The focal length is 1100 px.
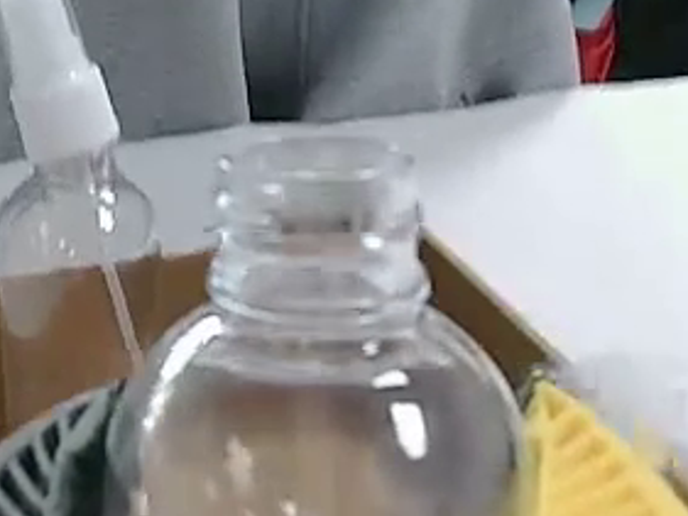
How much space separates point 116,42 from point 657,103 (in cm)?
26.8

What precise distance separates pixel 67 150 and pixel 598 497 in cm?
20.0

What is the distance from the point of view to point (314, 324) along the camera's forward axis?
103 millimetres

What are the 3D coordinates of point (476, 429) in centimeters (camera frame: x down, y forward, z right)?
(1.6, 10.5, 1.2)

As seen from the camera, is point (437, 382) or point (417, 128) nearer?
point (437, 382)

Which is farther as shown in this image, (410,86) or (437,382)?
(410,86)

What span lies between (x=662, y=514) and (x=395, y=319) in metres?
0.03

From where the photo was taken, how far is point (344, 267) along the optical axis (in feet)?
0.34

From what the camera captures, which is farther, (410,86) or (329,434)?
(410,86)

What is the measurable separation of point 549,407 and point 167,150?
40.9 cm

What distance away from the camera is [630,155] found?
51.2cm

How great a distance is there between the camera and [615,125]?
0.54 meters

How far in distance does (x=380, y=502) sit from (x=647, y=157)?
0.44 meters

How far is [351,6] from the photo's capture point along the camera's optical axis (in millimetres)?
544

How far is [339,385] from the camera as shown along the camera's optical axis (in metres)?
0.10

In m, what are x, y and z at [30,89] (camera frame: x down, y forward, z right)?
(-0.043, 0.272, -0.079)

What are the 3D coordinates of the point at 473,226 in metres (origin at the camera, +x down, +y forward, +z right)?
(-0.013, 0.452, 0.052)

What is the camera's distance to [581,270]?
422 millimetres

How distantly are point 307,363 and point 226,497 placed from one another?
14mm

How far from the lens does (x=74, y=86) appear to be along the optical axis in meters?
0.27

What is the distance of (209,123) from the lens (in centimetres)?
51.8
